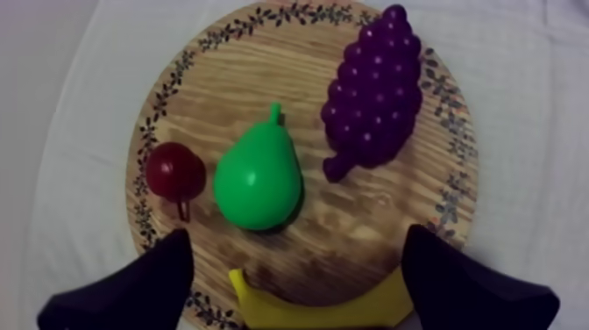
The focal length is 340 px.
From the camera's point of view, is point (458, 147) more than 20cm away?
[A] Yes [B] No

[A]

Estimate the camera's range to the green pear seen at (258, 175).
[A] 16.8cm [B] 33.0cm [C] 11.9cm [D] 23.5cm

[D]

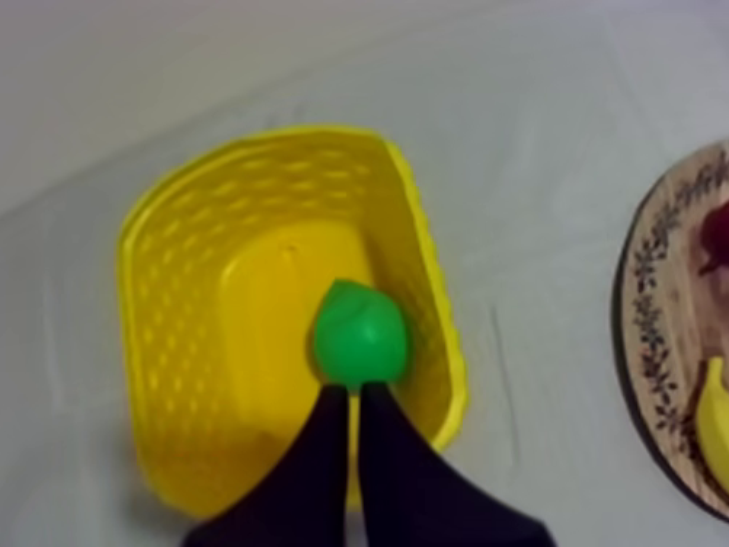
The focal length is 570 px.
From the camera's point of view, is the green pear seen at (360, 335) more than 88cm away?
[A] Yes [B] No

[B]

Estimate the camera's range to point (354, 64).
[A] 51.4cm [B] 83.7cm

[A]

